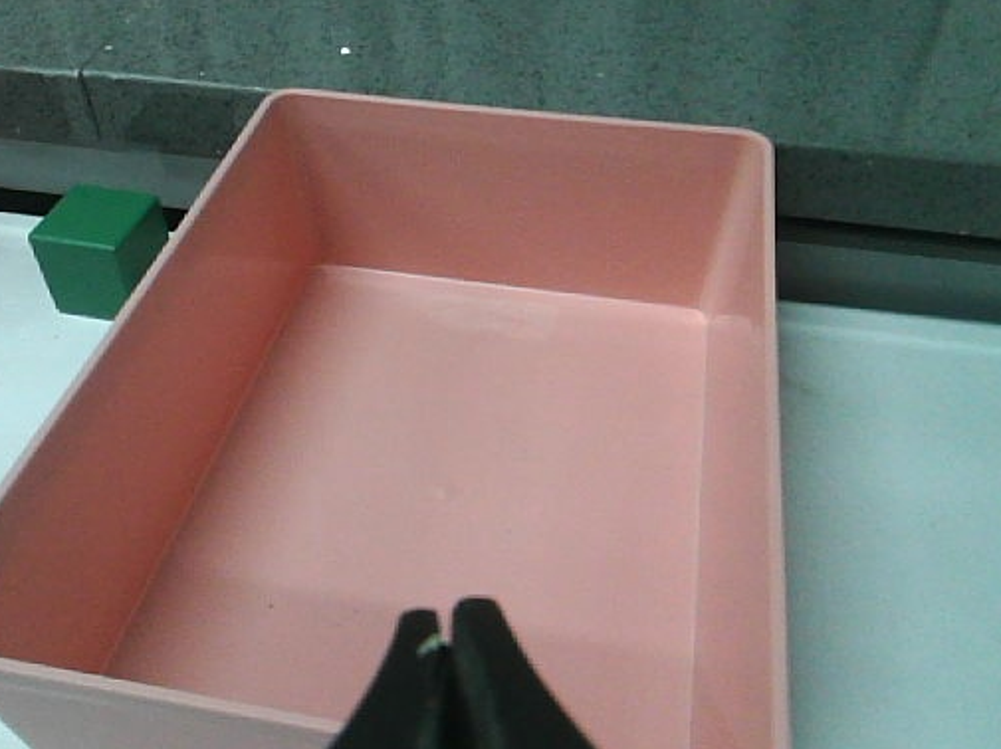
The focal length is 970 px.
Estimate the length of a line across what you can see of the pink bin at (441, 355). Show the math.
Actual size ≈ 24.0 cm
Opposite edges: (34, 440), (778, 485)
Size in the image = √((778 - 34)² + (485 - 440)²) = 745 px
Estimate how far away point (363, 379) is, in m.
0.479
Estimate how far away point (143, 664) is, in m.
0.372
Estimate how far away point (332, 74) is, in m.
0.508
